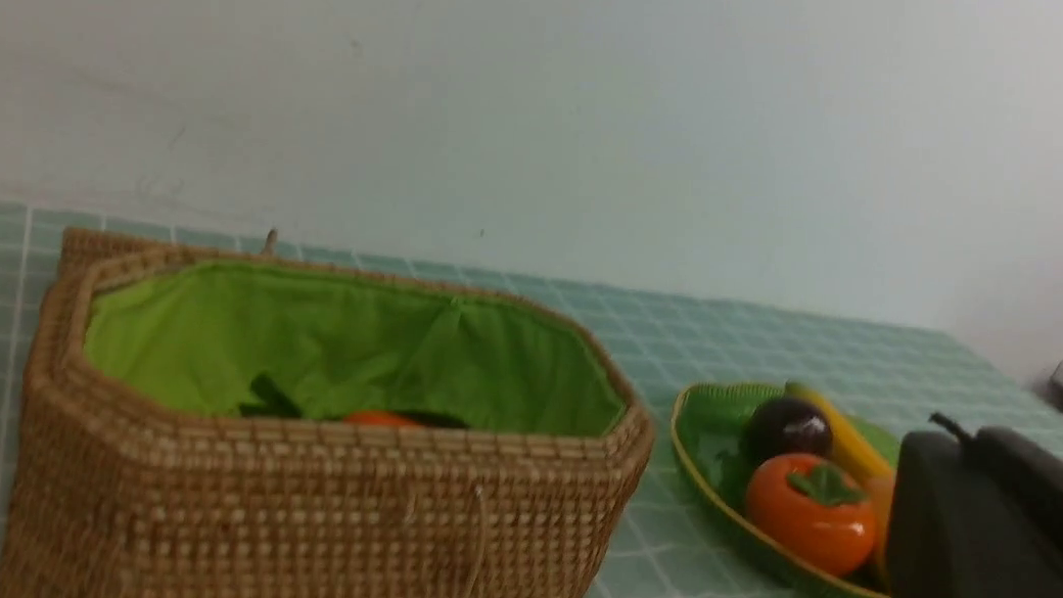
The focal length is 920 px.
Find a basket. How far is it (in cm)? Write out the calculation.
Pixel: (328, 519)
Edge pixels: (20, 423), (625, 503)
Size in pixels = sqrt((625 - 20)^2 + (503 - 423)^2) = 610 px
Real size: about 24.6 cm
Distance = focal length * real size / size in pixels = 920 * 24.6 / 610 = 37.1 cm
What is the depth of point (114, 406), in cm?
33.1
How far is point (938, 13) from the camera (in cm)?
96.3
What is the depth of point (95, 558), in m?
0.336
